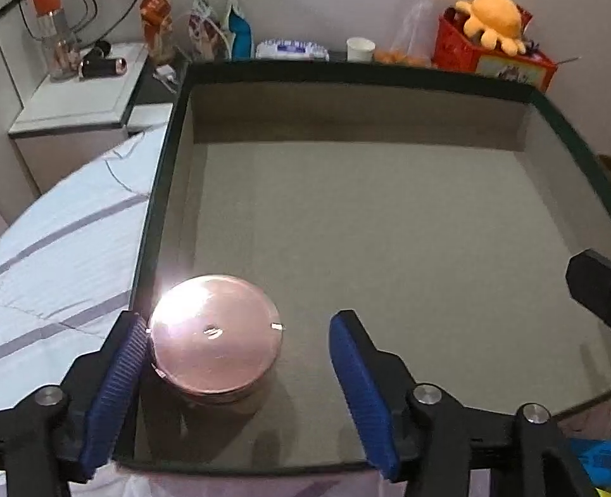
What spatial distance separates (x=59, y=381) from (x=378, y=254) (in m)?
0.179

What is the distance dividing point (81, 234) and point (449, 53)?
1.052m

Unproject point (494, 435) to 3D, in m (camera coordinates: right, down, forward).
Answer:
(0.045, 0.043, 0.074)

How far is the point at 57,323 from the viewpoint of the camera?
16.8 centimetres

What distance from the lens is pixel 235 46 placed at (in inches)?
32.73

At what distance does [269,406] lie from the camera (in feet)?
0.528

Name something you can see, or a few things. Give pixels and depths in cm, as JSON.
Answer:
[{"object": "large box", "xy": [370, 257], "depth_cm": 21.4}, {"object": "striped tablecloth", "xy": [54, 270], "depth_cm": 18.5}, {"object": "rose-gold round jar", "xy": [215, 346], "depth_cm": 12.1}]

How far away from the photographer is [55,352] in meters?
0.159

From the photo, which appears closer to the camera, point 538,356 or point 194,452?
point 194,452

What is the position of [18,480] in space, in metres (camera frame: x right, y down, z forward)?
(-0.047, 0.043, 0.045)

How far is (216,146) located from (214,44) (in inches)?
28.61

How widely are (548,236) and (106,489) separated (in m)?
0.298

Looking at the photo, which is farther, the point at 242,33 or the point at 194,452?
the point at 242,33

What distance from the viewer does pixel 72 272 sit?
187 mm

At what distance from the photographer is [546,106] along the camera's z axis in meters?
0.254

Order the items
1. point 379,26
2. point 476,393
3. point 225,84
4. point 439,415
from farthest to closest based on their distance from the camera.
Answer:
point 379,26 > point 225,84 > point 476,393 > point 439,415

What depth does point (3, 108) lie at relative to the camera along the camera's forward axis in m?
0.644

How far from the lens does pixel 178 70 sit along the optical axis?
879 mm
